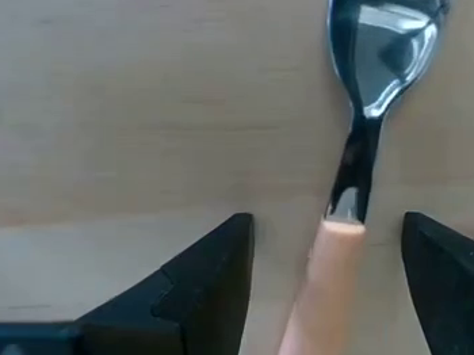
Q1. Find how much the fork is above or below the end effector axis, per the wrist camera.
A1. Up: 5.3 centimetres

Q2. How big is the sideways gap from the hand to the fork, and which way?
A2. Right: 0.9 centimetres

